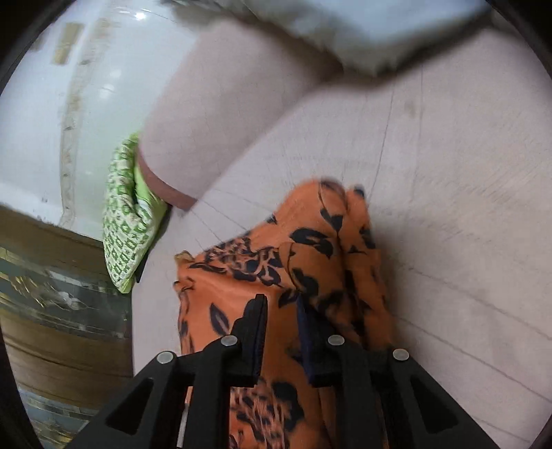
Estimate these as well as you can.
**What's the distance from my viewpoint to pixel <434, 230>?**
125 millimeters

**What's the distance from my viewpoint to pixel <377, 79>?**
191 millimeters

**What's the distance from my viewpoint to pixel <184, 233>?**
468 millimeters

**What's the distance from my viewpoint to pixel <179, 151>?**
353 millimeters

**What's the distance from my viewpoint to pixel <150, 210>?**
455 millimeters

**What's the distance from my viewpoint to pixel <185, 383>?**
61 millimeters

